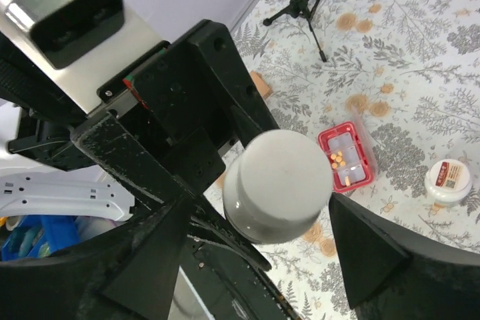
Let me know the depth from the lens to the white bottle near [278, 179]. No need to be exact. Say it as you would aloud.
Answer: Five inches.
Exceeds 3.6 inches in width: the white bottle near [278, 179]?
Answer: No.
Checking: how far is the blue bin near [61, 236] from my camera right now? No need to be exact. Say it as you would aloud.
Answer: Thirty inches.
